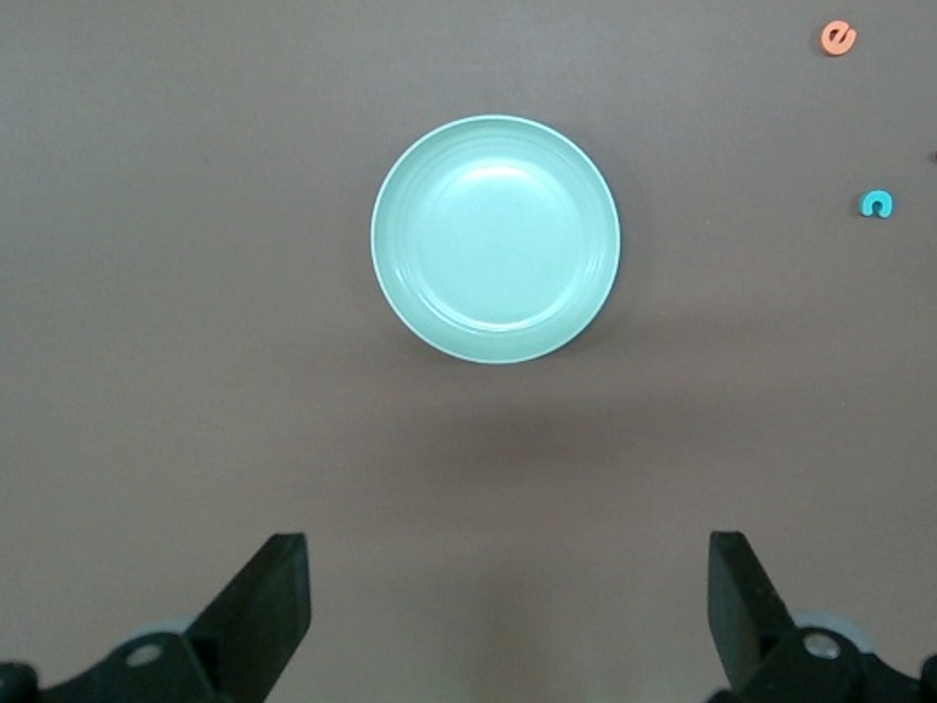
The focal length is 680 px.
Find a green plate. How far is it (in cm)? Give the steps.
Location: (496, 220)
Opposite edges: (372, 239), (619, 239)
Apparent size = 619 − 372 = 247 px
Real size ≈ 19.5 cm
Depth = focal length × real size ÷ apparent size = 680 × 19.5 ÷ 247 = 53.7 cm
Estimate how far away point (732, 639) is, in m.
0.131
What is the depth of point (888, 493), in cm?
59.7
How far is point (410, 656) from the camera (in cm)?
62.5
